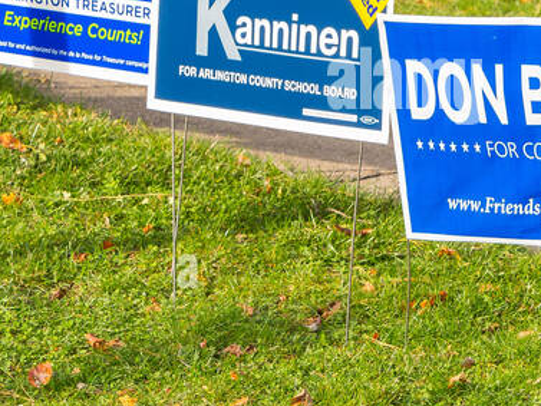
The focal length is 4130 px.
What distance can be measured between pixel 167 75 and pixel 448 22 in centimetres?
138

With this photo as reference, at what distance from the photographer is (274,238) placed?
12.5 metres

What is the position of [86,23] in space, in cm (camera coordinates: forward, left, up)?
(1226, 54, 53)

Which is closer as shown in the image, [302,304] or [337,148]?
[302,304]

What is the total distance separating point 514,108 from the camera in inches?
420

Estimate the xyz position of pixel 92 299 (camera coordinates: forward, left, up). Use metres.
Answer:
(11.67, 0.50, -0.27)

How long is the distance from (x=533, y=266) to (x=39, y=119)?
2.83m

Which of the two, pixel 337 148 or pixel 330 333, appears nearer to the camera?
pixel 330 333

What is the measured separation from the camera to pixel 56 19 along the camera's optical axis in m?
12.3

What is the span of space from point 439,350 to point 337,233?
163cm

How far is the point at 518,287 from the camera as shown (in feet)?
38.5

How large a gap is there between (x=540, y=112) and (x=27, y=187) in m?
2.94

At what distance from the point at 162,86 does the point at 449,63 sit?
4.31 feet

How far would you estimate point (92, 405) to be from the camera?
10.5 m

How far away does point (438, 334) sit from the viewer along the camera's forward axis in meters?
11.2

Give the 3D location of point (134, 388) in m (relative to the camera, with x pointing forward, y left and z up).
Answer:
(10.69, 0.35, -0.48)

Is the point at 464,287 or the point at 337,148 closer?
the point at 464,287

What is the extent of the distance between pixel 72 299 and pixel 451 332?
1146mm

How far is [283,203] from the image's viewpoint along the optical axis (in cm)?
1299

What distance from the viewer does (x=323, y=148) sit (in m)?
14.3

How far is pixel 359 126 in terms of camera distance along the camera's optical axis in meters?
11.3
